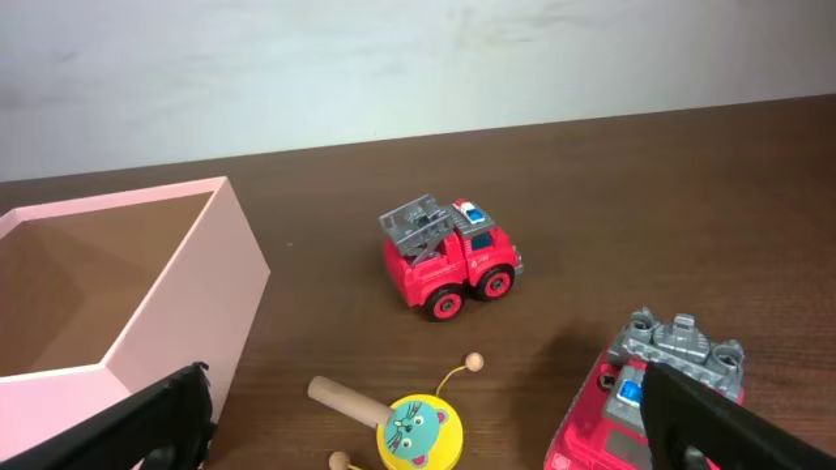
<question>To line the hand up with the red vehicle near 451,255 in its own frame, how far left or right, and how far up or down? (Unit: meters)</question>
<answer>Right: 0.025 metres, down: 0.068 metres.</answer>
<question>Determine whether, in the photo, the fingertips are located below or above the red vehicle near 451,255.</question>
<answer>Below.</answer>
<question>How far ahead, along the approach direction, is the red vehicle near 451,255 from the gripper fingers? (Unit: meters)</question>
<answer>Roughly 0.196 metres.</answer>
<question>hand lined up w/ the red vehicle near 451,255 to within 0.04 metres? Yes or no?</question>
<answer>No.</answer>
